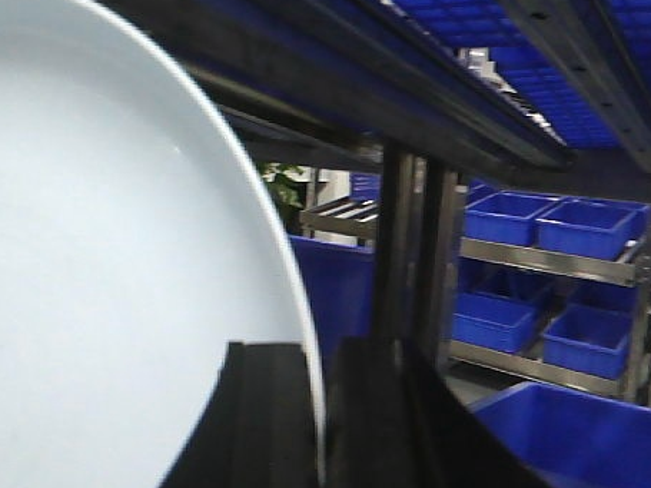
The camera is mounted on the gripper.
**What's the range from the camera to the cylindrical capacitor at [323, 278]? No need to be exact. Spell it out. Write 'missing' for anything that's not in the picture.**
missing

